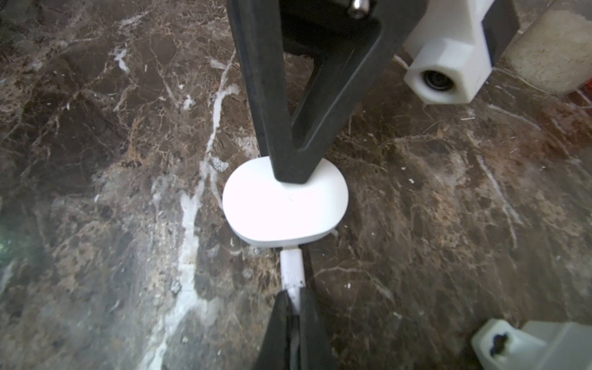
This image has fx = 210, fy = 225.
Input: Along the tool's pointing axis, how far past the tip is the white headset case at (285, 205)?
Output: around 1.7 cm
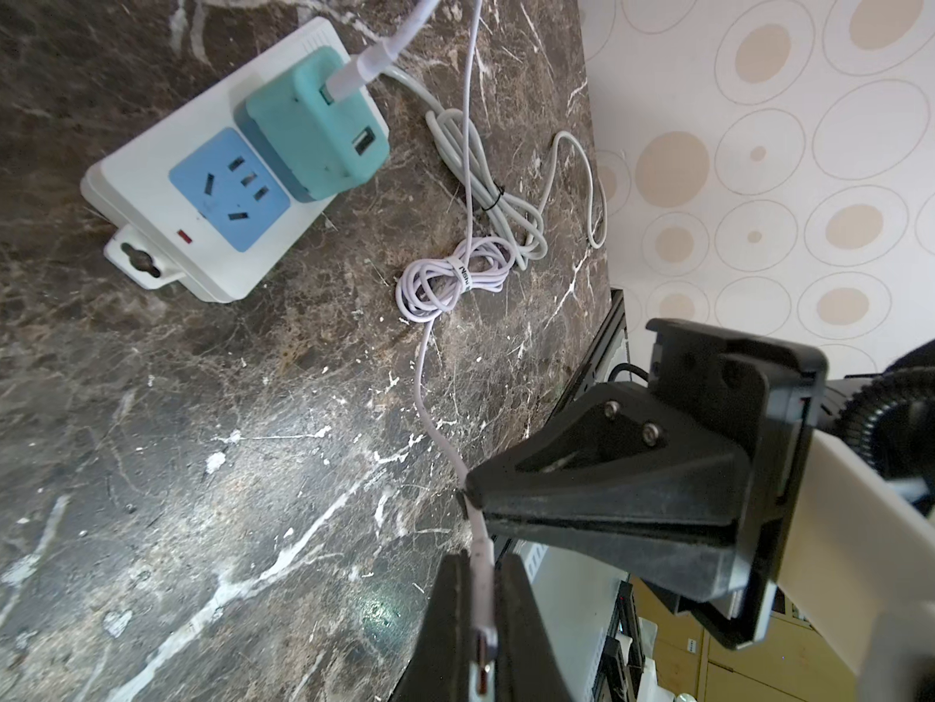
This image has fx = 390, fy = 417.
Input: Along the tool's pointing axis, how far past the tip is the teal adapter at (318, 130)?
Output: around 9.7 cm
